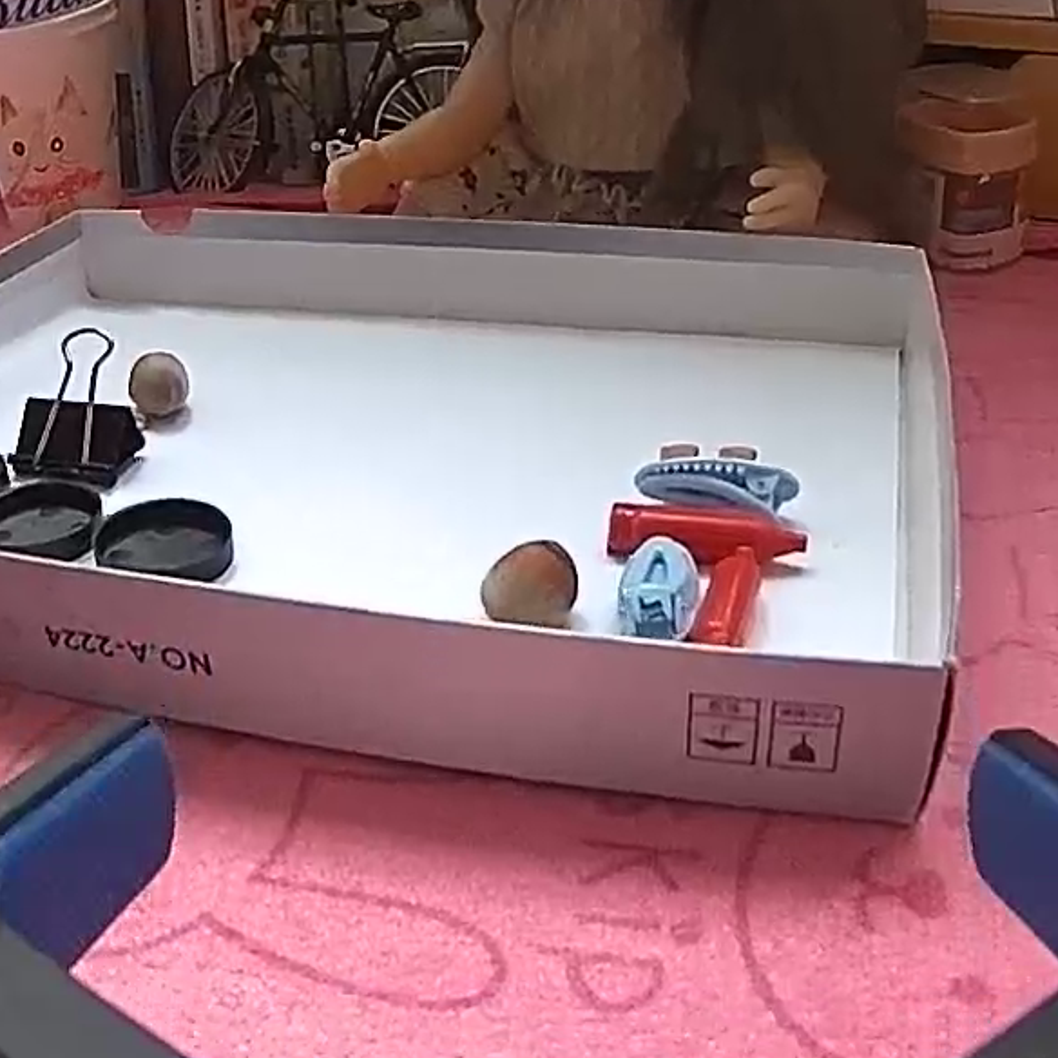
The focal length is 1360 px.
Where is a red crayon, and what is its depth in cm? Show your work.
Position in the image: (714, 535)
Edges: (609, 531), (806, 543)
Size in pixels = sqrt((806 - 609)**2 + (543 - 531)**2) = 197 px
Real size ~ 4.6 cm
Distance = focal length * real size / size in pixels = 1360 * 4.6 / 197 = 31.8 cm
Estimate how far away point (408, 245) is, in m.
0.452
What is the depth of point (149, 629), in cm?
24.6
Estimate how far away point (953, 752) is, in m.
0.250
